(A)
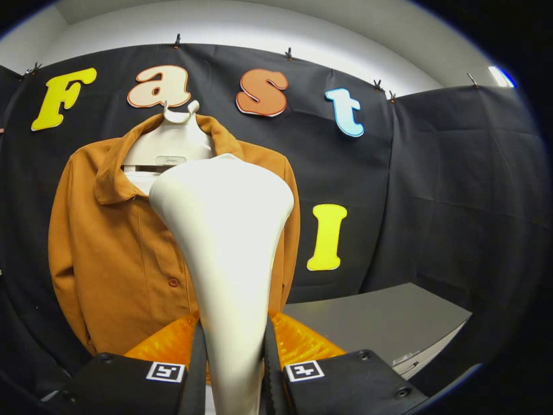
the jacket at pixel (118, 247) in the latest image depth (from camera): 0.252 m
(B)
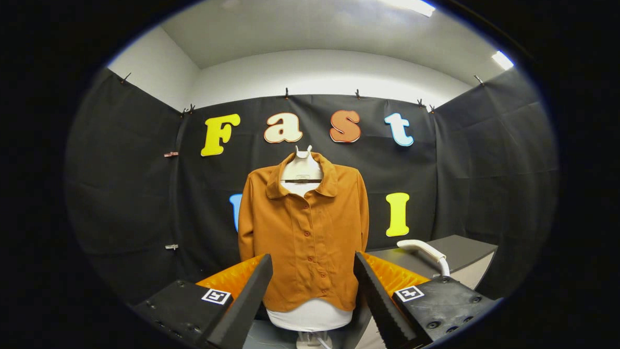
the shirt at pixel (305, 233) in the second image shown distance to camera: 0.489 m
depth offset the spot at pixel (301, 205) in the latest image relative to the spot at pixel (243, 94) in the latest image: -0.570 m
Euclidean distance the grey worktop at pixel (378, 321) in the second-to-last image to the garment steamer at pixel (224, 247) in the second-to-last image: 0.481 m
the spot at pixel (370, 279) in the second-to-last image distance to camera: 1.023 m
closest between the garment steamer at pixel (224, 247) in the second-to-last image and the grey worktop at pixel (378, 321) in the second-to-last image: The garment steamer
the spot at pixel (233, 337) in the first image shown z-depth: 0.092 m
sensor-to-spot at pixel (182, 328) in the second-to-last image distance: 0.095 m
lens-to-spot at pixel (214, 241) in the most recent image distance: 0.838 m
